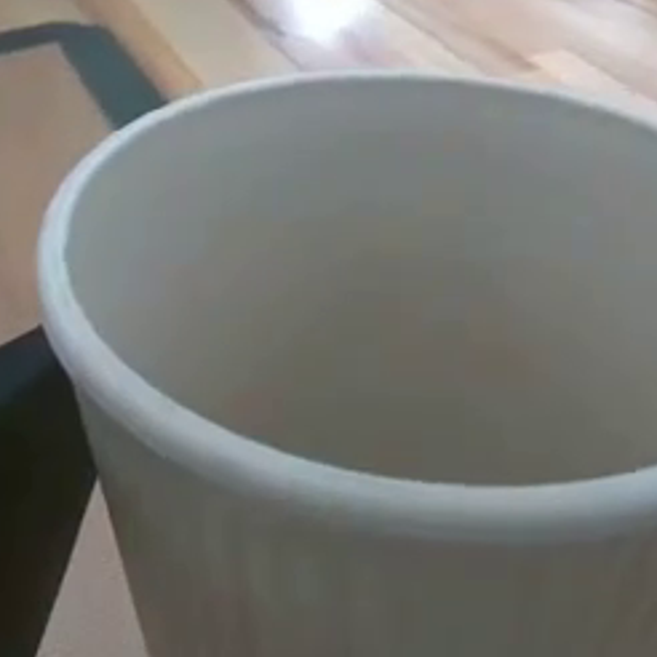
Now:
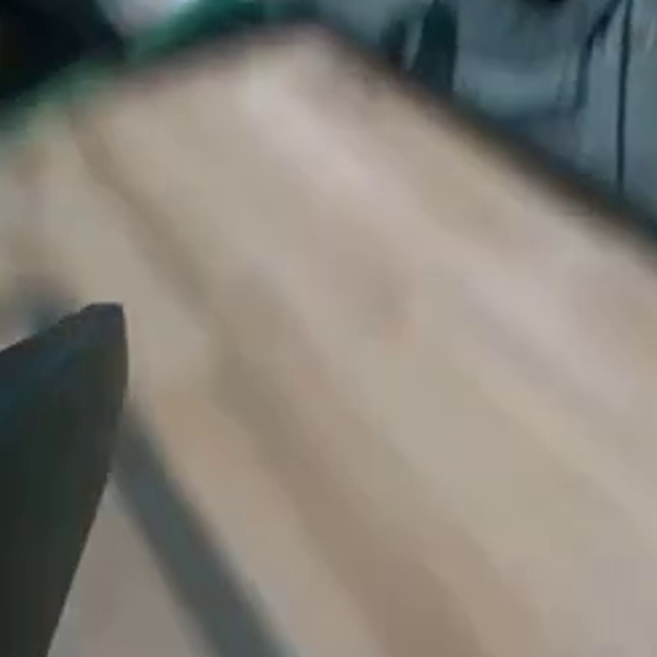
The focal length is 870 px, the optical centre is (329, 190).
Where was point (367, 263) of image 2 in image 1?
[492, 23]
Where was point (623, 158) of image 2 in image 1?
out of view
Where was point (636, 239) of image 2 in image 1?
out of view
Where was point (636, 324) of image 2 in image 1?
out of view
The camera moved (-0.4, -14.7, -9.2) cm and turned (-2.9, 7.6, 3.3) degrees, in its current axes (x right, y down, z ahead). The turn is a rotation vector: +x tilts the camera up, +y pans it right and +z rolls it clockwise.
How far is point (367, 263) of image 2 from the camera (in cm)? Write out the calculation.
Match in image 1: (492, 23)
Lens distortion: small
Without the rotation = (492, 23) rotated by (2.9, -7.6, -3.3) degrees = (365, -26)
Shift in y = -26 − 263 = -289 px
Pixels from centre = -26 − 190 = -216 px
Depth = (focal length × move down − pixels from centre × move ahead) / shift = (870 × (-14.7) − (-216) × (-9.2)) / (-289) = (-12789 − 1987.2) / (-289) = -14776.2 / (-289) = 51.1 cm
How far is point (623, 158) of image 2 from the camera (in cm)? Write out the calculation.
Match in image 1: out of view, so can't triangulate
Depth ≈ 211.3 cm
